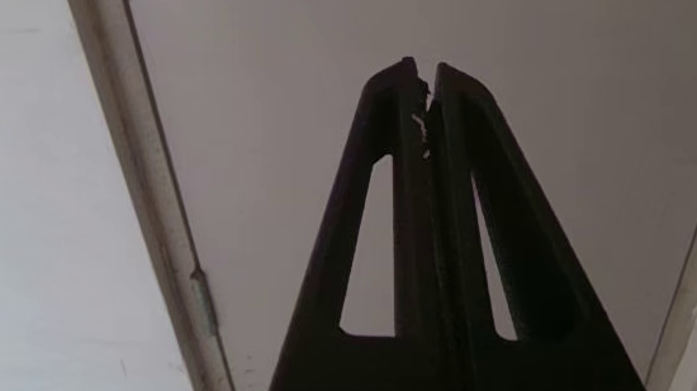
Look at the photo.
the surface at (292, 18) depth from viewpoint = 64.8 centimetres
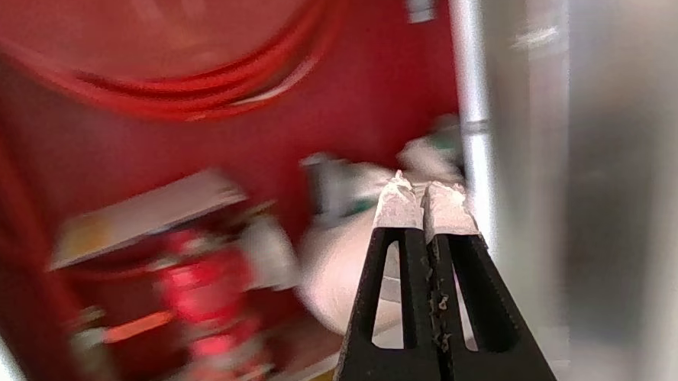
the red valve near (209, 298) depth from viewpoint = 61.2 centimetres
